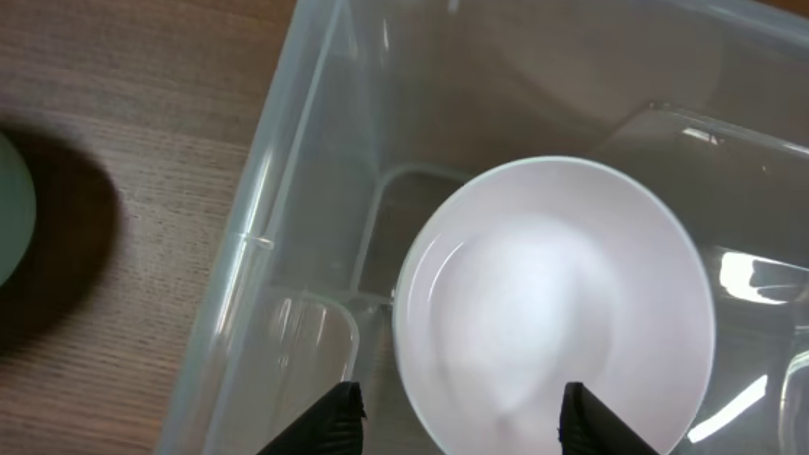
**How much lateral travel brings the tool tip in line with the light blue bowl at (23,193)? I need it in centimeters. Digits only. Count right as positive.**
-17.5

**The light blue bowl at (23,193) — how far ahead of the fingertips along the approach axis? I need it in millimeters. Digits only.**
104

